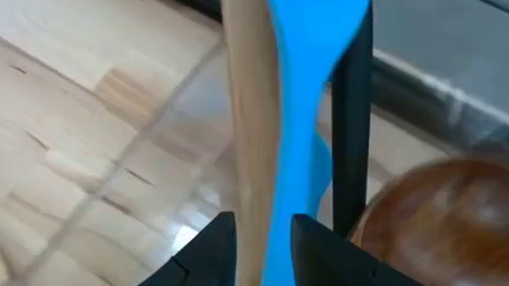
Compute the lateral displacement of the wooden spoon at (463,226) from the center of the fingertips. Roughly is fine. Right 8 cm.
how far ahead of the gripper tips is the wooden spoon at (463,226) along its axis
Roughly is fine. Around 3 cm.
